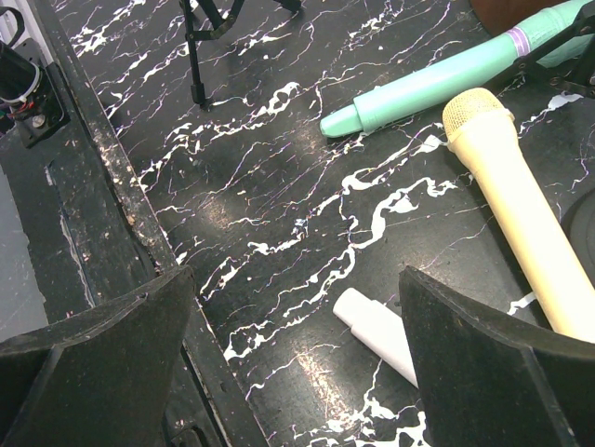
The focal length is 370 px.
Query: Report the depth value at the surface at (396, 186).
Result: 12.5 inches
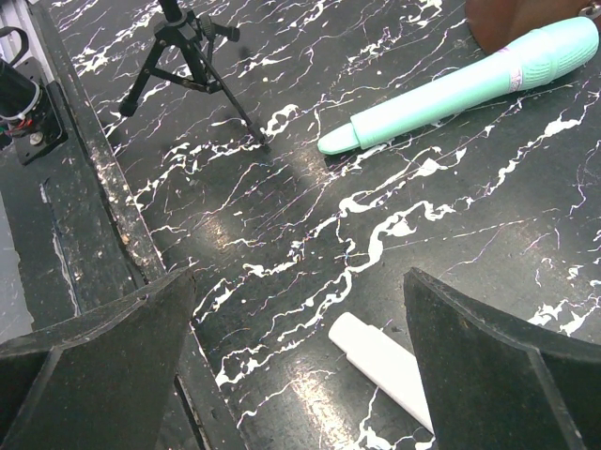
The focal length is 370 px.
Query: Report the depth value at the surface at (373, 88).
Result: 14.5 inches
